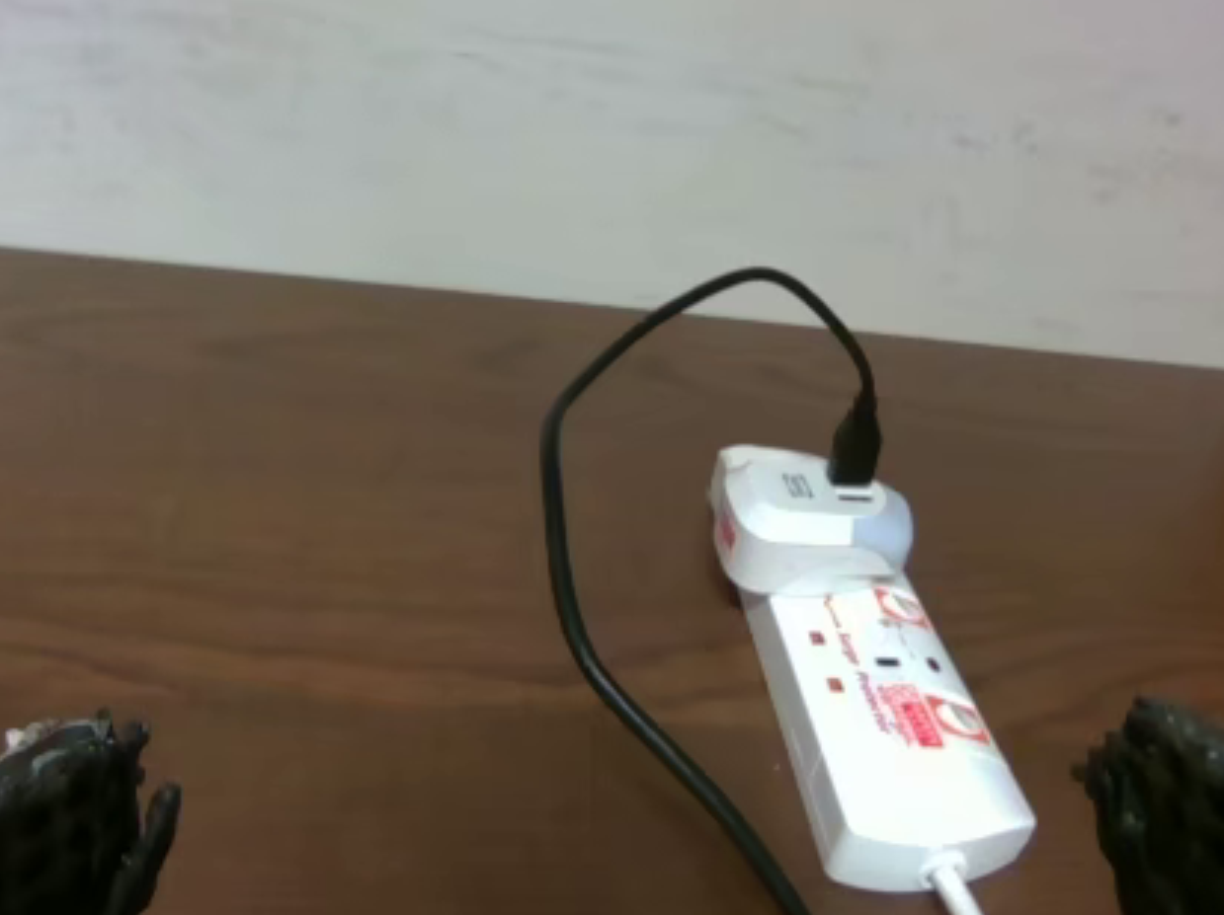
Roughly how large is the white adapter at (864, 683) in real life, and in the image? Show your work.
Real size: about 15.8 cm
Opposite edges: (769, 451), (954, 901)
Size in pixels = sqrt((954 - 769)^2 + (901 - 451)^2) = 487 px
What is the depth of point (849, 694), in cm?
30.5
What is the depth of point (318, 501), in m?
0.40
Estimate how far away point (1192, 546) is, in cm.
45.9
